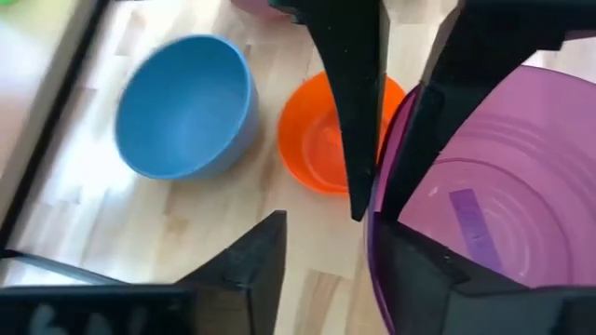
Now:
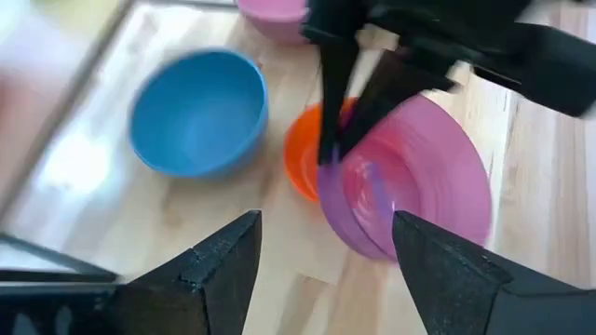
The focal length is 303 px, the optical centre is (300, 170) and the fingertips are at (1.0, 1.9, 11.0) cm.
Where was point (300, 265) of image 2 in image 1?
[312, 261]
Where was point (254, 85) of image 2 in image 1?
[237, 69]
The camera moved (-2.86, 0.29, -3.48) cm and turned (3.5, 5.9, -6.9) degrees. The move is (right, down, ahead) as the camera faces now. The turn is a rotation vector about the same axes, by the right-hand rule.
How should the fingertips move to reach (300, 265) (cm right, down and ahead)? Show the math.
Match in image 1: (312, 261)
Lens distortion: small
Without the rotation = (312, 261) rotated by (-3.5, -5.9, 6.9) degrees = (268, 281)
Shift in x = 268 − 300 = -32 px
Pixels from centre = 268 − 300 = -32 px
Depth = (focal length × move right − pixels from centre × move ahead) ÷ shift = (303 × (-2.86) − (-32) × (-3.48)) ÷ (-32) = (-866.58 − 111.36) ÷ (-32) = -977.94 ÷ (-32) = 30.6 cm
Right of the camera = (x − centre x) × depth ÷ focal length = (300 − 300) × 30.6 ÷ 303 = 0.0 cm
Down from the camera = (y − centre y) × depth ÷ focal length = (265 − 170) × 30.6 ÷ 303 = 9.6 cm
From the fingertips = (right, down, depth) − fingertips = (0.0, 9.6, 30.6) − (1.0, 1.9, 11.0) = (-1.0, 7.7, 19.6) cm
Is that point where the fingertips would close? no
